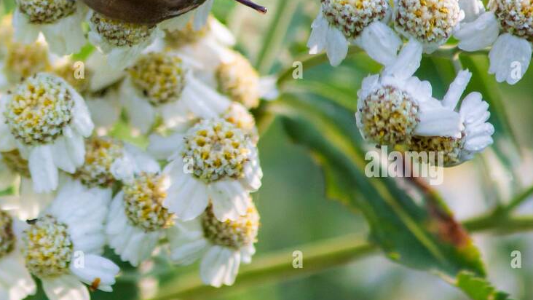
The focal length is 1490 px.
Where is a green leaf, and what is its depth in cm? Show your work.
Position in the image: (382, 198)
Opposite edges: (287, 99), (483, 275)
Size in pixels = sqrt((483 - 287)^2 + (275 - 99)^2) = 263 px
Actual size: about 2.2 cm
Distance = focal length * actual size / size in pixels = 1490 * 2.2 / 263 = 12.5 cm
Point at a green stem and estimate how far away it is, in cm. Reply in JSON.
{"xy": [360, 250], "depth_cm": 13.0}
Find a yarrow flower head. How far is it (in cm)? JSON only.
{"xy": [69, 248], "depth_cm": 11.5}
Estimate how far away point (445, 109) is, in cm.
11.0
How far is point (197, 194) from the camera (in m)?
0.12
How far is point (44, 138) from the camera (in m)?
0.12
